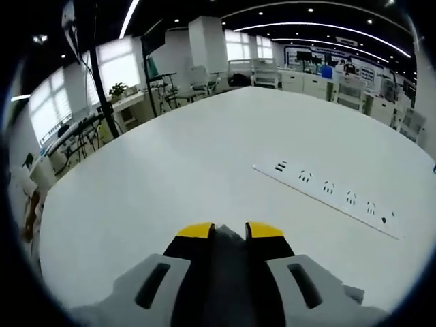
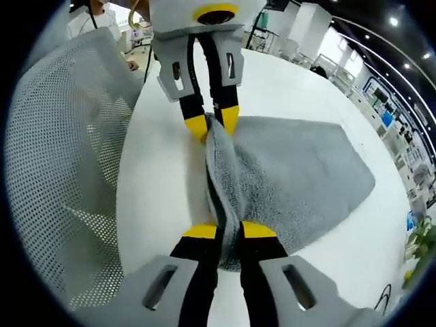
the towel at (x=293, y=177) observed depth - 6 inches.
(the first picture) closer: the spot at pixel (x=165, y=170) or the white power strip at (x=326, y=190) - The white power strip at (x=326, y=190).
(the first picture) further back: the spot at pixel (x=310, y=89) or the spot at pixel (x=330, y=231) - The spot at pixel (x=310, y=89).
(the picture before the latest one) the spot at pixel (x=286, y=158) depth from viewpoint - 9 inches.
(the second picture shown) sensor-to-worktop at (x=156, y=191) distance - 5 inches.
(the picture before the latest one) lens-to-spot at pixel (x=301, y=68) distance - 162 inches.
